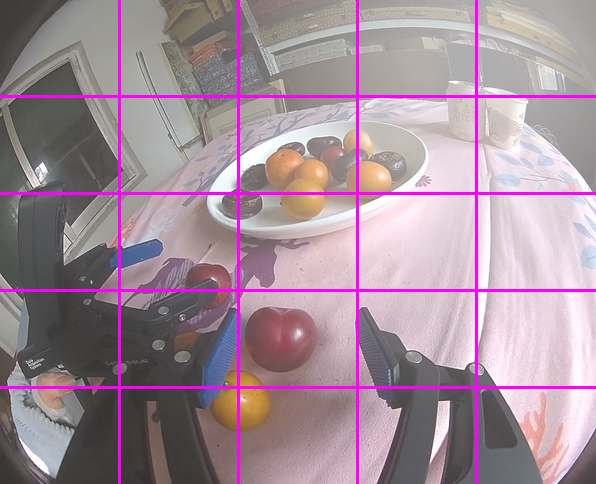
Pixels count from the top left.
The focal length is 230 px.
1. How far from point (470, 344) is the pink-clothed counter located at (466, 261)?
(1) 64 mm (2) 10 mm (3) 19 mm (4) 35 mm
1
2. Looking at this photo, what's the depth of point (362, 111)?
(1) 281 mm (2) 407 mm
2
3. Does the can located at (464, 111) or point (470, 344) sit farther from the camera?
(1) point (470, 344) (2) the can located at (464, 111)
2
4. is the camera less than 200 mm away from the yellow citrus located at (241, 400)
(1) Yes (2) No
1
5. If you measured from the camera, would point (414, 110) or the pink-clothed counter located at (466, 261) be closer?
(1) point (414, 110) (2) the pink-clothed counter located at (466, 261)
2
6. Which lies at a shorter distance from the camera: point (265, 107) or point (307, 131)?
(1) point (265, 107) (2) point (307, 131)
2
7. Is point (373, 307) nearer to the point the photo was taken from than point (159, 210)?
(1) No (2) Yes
2
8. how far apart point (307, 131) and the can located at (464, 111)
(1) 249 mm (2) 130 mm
1
